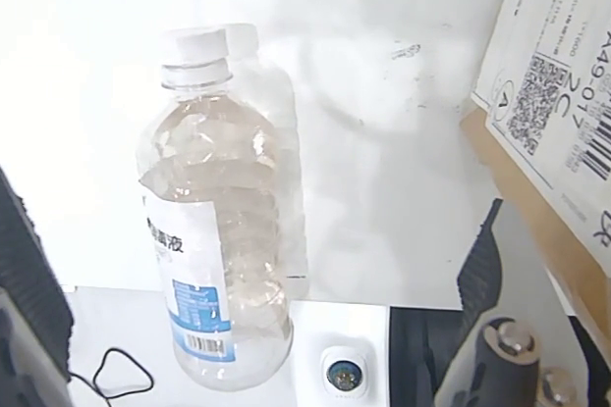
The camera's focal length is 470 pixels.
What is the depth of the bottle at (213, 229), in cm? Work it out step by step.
Real size ≈ 17.5 cm
Endpoints: (197, 30), (226, 390)
Size in the image = √((226 - 197)² + (390 - 30)²) = 361 px
Distance = focal length × real size / size in the image = 470 × 17.5 / 361 = 22.8 cm
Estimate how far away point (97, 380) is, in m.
1.25
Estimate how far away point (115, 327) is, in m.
1.16
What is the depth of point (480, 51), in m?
0.21
